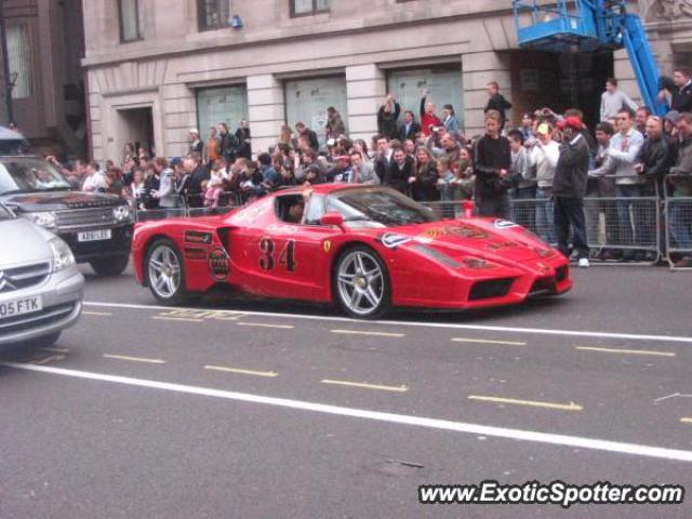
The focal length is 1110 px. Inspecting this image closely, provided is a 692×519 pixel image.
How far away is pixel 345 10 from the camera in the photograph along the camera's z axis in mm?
25719

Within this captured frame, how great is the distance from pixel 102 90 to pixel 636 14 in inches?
698

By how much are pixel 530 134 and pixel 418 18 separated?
7.49 metres

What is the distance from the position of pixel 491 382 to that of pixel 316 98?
791 inches

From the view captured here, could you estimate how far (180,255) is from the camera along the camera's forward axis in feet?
40.2

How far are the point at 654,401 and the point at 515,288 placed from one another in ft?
10.9

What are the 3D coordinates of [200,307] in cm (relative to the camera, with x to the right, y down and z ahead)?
(-160, 53, 1223)

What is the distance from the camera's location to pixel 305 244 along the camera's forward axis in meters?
11.0

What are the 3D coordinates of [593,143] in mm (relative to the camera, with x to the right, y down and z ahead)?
(3504, -1648, 15766)

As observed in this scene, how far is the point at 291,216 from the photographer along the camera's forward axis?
11.6 m

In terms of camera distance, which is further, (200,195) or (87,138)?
(87,138)

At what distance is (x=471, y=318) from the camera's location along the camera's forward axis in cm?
1043

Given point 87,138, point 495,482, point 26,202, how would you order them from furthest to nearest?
point 87,138 → point 26,202 → point 495,482

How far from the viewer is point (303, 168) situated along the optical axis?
18.2 meters

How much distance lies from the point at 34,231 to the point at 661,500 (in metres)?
6.12

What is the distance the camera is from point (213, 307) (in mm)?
12164

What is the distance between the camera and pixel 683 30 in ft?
66.6

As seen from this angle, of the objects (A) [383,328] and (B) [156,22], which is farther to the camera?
(B) [156,22]

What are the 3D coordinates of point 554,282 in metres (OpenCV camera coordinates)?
(1.98, 0.22, 10.60)

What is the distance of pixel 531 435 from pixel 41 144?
34.5 metres

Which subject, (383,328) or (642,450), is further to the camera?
(383,328)

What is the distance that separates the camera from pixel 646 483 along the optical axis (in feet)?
17.9

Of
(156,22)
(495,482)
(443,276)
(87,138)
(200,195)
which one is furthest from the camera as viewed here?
(87,138)
